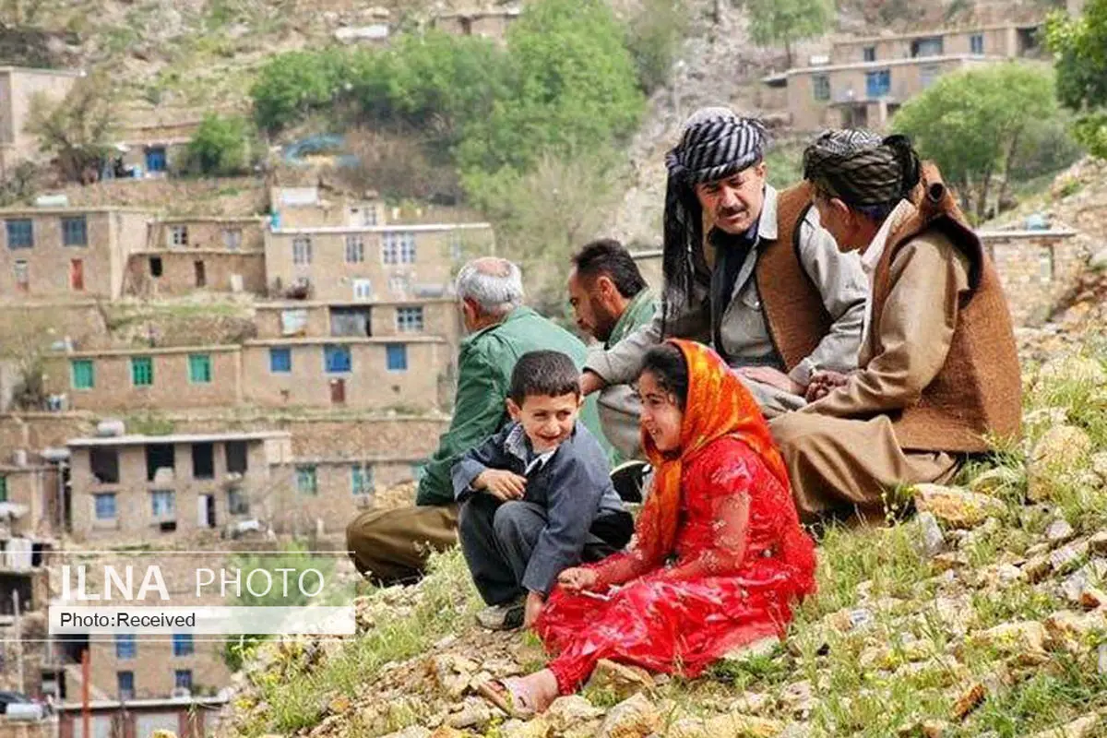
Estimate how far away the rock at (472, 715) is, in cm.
899.6
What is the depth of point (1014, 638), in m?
8.259
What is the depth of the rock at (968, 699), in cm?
805.6
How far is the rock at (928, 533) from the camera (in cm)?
936.2
